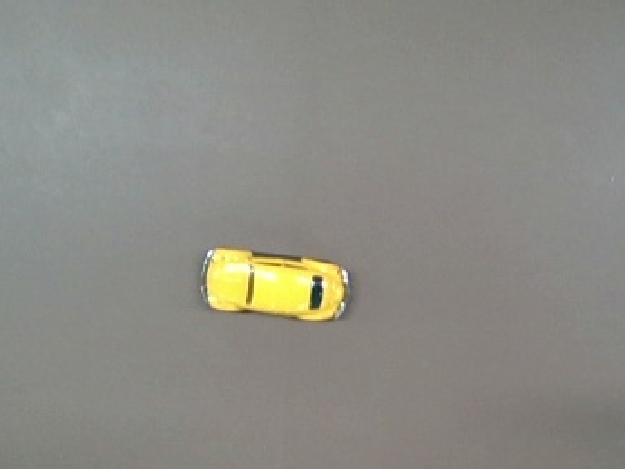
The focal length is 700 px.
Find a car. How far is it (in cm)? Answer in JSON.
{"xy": [276, 283], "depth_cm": 51.7}
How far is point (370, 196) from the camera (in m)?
0.54
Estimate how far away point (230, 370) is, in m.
0.56
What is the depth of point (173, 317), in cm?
55.7
